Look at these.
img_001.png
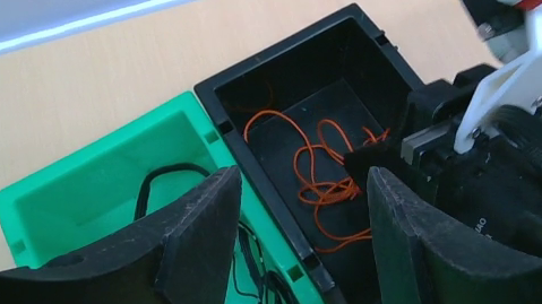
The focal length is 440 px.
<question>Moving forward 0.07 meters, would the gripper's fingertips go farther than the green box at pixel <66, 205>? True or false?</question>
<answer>true</answer>
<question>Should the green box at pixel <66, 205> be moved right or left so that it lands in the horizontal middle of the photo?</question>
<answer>right</answer>
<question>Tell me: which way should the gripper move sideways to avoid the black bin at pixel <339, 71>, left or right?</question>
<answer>left</answer>
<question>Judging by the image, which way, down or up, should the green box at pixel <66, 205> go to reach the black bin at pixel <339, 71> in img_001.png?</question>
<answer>up</answer>
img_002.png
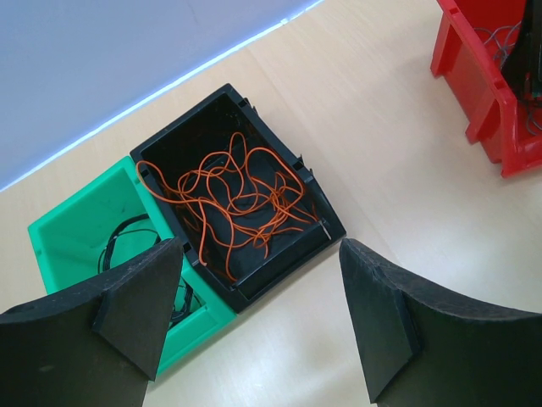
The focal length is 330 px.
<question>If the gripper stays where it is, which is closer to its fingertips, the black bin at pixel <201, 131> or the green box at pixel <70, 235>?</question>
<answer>black bin</answer>
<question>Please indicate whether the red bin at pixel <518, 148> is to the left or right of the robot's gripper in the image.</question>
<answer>right</answer>
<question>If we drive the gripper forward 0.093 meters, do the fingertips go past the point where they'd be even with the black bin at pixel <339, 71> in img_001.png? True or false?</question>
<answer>false</answer>
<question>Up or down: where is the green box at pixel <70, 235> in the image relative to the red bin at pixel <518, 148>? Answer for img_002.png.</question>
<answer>down</answer>
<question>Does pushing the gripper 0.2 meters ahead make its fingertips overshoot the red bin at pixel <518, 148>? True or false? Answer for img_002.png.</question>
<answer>true</answer>
